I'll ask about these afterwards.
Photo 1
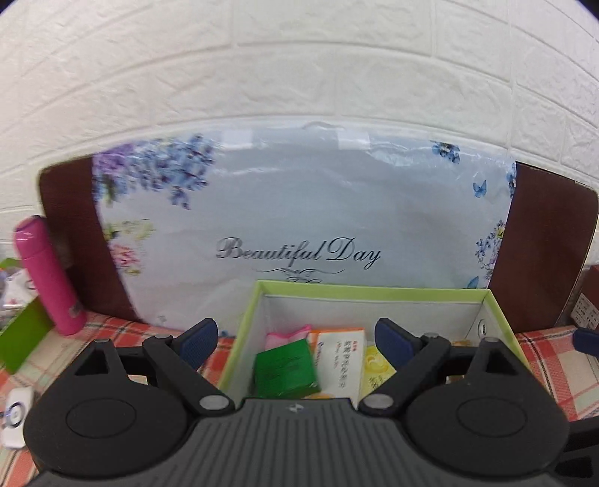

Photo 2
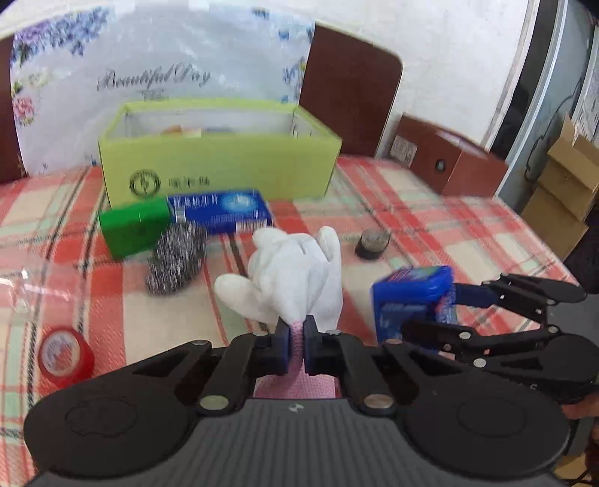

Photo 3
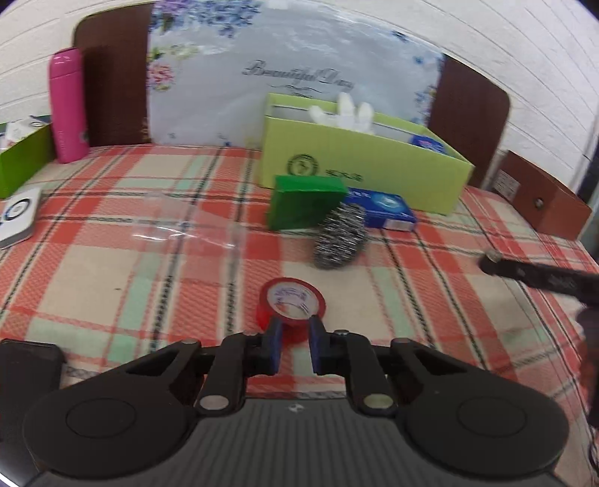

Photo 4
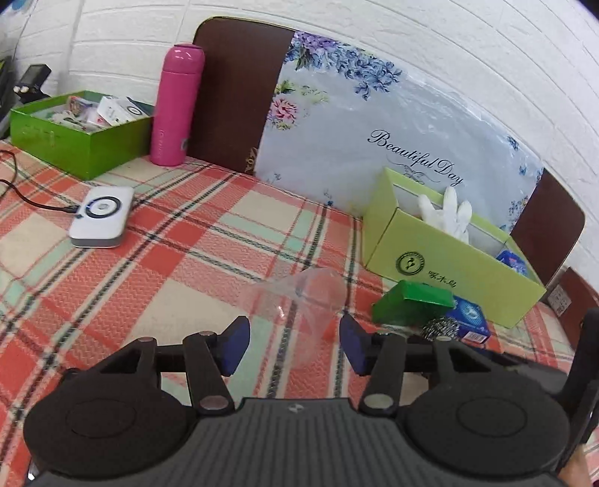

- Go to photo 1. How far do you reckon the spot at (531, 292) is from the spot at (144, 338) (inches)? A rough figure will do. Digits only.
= 22
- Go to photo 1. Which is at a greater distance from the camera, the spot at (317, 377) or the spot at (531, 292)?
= spot at (531, 292)
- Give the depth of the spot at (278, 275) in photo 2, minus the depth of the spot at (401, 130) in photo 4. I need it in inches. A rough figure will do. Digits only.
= -8
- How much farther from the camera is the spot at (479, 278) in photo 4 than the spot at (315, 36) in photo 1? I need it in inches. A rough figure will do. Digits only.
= 4
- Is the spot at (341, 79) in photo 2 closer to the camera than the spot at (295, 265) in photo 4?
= no
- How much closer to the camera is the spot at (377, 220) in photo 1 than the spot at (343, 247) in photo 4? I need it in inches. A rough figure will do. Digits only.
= 3
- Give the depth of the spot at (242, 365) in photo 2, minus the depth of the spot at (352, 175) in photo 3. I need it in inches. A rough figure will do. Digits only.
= -9
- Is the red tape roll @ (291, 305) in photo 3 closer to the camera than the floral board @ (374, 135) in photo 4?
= yes
